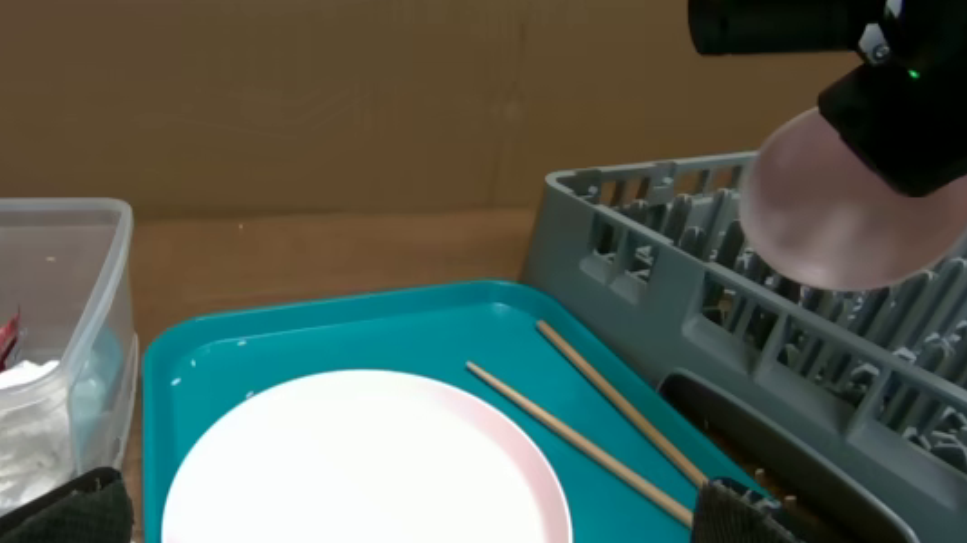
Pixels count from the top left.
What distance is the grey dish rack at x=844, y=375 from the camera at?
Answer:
303 mm
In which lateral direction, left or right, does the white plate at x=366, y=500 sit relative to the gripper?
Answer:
Left
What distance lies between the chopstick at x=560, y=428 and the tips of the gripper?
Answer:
277 mm
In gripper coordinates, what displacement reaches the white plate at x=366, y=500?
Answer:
24 mm left, 153 mm down and 151 mm forward
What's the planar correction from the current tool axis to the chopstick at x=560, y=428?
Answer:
88 mm right and 156 mm down
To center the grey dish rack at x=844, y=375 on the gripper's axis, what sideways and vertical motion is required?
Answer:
224 mm right and 99 mm down
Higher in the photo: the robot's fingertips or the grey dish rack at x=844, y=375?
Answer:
The grey dish rack at x=844, y=375
